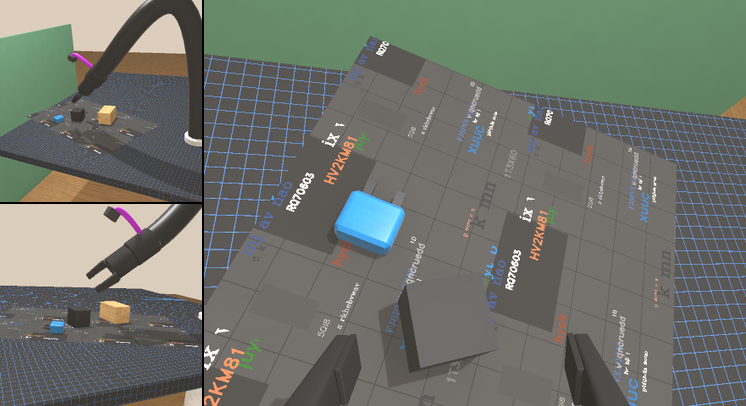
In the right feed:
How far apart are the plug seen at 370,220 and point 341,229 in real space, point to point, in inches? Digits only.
0.8
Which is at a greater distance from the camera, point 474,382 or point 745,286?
point 745,286
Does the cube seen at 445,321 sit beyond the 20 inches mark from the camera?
No
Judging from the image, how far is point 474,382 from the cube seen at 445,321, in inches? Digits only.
2.5
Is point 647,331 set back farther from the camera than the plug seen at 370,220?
Yes
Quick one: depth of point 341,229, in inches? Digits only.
10.4
